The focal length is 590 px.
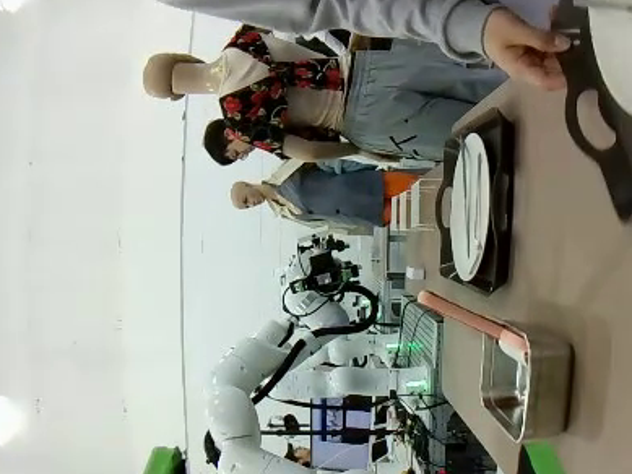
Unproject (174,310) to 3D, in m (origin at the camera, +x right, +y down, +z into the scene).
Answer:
(-1.279, 0.646, 5.190)

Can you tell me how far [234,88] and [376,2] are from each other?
3.201ft

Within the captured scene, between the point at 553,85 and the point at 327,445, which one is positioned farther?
the point at 327,445

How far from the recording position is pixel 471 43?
66.5 centimetres

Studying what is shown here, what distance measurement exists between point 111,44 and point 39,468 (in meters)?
4.091

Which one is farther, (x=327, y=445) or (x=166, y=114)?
(x=166, y=114)

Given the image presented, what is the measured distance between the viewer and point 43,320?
5.109 meters

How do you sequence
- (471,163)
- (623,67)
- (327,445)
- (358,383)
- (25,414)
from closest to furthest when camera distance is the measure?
1. (623,67)
2. (471,163)
3. (358,383)
4. (327,445)
5. (25,414)

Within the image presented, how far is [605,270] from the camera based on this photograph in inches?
21.03

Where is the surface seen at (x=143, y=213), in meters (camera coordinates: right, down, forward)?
(-1.548, -0.231, 5.165)

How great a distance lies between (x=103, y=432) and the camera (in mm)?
5114

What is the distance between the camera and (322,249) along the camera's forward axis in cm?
133.4

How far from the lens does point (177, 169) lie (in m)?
5.163

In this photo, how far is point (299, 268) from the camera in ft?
4.395

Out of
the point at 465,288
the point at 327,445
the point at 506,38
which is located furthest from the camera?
the point at 327,445

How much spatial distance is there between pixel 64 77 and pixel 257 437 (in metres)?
4.897

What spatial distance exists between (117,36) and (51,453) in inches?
157.00

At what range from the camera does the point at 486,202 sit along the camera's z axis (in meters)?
0.887

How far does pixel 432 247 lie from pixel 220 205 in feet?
10.416

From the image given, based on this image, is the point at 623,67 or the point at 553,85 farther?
the point at 553,85

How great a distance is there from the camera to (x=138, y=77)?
512.4 centimetres

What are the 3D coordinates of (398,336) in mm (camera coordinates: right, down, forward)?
(440, 530, 3087)

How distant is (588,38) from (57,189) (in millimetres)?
5294
